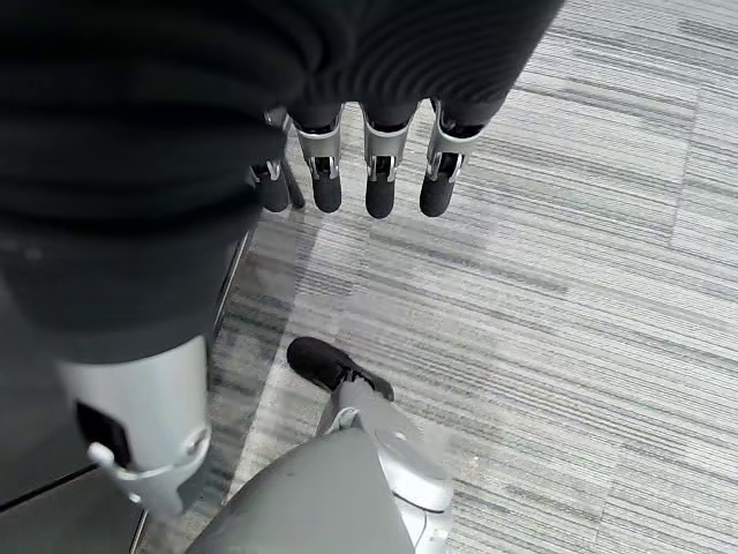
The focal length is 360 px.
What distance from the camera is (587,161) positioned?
57.4 centimetres

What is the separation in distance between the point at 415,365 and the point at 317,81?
0.531m

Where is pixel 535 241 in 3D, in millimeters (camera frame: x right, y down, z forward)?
(287, -82, 567)

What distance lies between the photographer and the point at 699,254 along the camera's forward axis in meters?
0.535

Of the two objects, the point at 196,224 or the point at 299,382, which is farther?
the point at 299,382

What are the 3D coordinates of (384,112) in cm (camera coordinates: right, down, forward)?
(1.1, -5.8, 11.6)

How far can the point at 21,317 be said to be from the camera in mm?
213

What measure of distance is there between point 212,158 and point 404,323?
541 millimetres

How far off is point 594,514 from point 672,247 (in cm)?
40.5

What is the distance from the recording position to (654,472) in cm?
50.8

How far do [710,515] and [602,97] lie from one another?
25.17 inches

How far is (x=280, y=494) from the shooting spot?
5.44 inches

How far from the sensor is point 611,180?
56.5cm

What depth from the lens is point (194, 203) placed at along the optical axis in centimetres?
6.1

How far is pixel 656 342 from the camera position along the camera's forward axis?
527mm

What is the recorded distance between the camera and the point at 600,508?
0.511 meters

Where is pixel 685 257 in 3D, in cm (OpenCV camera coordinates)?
(49.6, -5.4, 53.7)

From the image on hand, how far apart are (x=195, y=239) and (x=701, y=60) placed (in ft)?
2.841

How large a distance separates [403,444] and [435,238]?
15.75 inches

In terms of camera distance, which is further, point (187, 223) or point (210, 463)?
point (210, 463)

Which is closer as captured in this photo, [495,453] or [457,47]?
[457,47]
